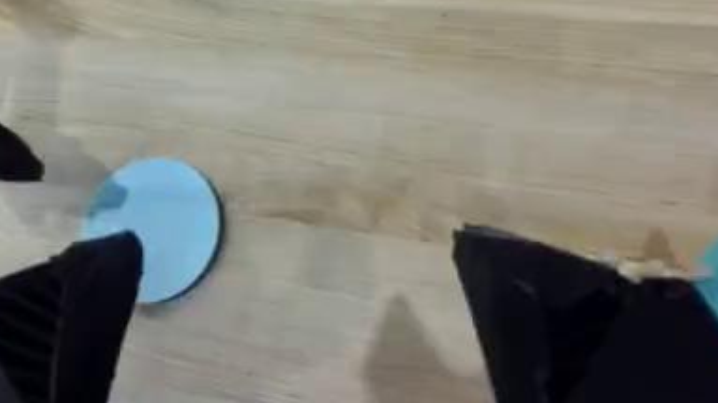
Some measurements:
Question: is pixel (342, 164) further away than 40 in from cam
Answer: No.

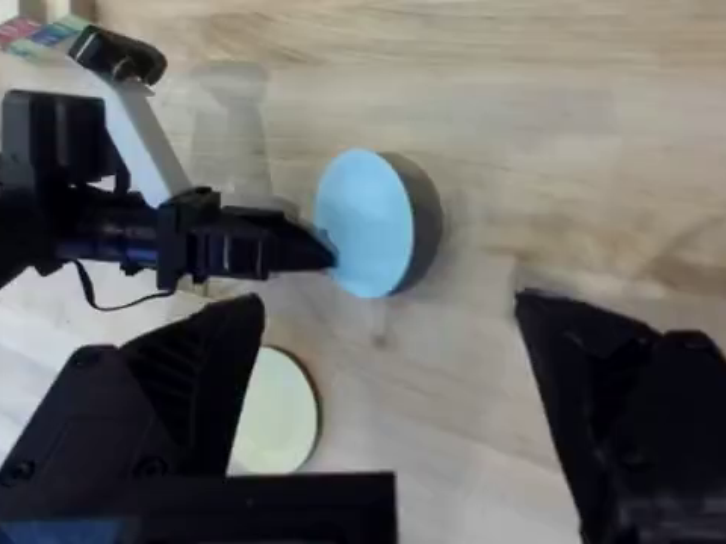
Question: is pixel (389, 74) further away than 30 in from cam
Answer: No.

